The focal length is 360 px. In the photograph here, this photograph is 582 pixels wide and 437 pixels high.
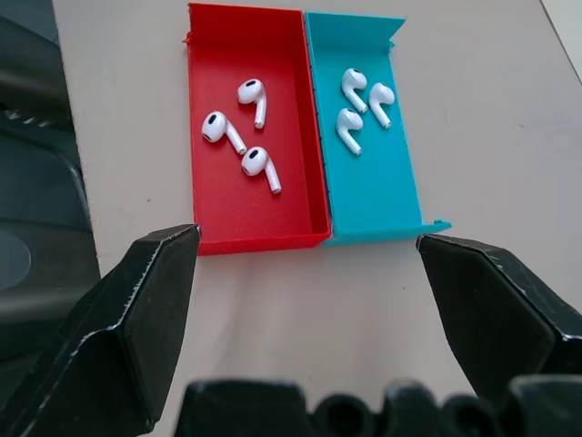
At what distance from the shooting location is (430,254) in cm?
9.6

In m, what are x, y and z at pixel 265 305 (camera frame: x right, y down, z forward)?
(-0.012, 0.049, 0.204)

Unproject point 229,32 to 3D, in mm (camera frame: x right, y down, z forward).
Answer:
(-37, -120, 232)

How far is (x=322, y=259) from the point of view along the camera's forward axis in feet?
0.71

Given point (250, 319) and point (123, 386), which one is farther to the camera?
point (250, 319)

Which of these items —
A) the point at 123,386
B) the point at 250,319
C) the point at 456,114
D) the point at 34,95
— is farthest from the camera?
the point at 34,95

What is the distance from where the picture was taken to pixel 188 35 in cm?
23.0

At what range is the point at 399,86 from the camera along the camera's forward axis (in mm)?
263

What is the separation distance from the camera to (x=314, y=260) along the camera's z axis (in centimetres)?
21.6

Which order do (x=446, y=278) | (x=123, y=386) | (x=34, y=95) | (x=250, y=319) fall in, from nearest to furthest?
(x=123, y=386) < (x=446, y=278) < (x=250, y=319) < (x=34, y=95)

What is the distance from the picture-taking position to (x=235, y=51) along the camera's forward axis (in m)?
0.24

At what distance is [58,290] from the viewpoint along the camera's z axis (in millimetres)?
330

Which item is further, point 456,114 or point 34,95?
point 34,95

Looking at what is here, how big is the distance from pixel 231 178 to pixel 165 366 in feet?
0.51

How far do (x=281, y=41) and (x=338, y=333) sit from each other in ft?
0.63

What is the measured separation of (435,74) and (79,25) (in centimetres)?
25.0

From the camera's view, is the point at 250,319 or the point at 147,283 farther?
the point at 250,319

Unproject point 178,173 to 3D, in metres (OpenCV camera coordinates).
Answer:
(-0.065, -0.027, 0.217)

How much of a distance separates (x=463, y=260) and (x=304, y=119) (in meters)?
0.17

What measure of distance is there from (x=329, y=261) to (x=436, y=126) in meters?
0.13

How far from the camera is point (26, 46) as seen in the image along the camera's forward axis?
0.39 meters

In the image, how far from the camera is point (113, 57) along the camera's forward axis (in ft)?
0.75

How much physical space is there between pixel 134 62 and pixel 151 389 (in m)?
0.22
